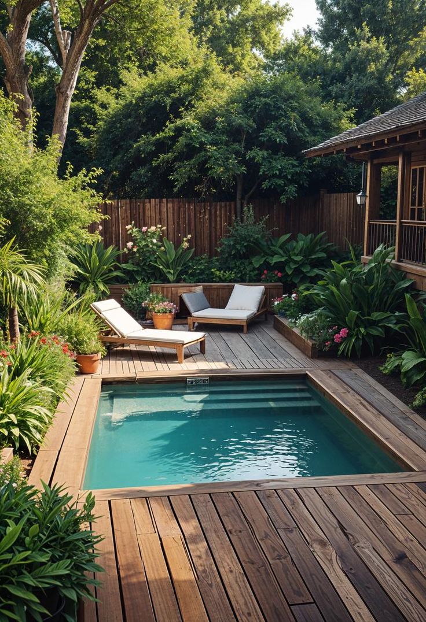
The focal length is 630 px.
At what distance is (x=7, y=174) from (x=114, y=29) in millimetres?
10952

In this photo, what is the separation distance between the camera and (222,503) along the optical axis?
457cm

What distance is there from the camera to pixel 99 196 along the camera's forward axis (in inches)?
415

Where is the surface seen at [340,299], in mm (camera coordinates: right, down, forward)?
(1855, -173, 9148)

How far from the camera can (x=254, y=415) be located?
7531 mm

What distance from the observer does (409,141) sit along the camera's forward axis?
9508mm

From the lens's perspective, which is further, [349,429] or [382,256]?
[382,256]

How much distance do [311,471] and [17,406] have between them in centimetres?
278

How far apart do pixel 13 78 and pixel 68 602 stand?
1239 centimetres

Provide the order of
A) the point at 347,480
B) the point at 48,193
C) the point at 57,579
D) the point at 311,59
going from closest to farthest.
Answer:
the point at 57,579 → the point at 347,480 → the point at 48,193 → the point at 311,59

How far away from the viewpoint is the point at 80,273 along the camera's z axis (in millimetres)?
12453

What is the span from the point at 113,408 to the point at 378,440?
3259 millimetres

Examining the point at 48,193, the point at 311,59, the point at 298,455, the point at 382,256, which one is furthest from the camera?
the point at 311,59

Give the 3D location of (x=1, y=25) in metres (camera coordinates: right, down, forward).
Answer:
(-6.56, -8.86, 19.44)

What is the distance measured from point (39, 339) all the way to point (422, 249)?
20.3 feet

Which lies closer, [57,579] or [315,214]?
[57,579]

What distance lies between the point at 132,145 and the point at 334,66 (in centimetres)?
929

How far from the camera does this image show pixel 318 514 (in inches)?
173

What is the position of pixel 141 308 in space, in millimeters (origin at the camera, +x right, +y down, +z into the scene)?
(-1369, -39, 12000)

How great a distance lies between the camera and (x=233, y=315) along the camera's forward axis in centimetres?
1112

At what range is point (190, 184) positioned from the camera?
590 inches

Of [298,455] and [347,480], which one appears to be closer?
[347,480]

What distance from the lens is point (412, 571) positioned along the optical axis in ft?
12.0
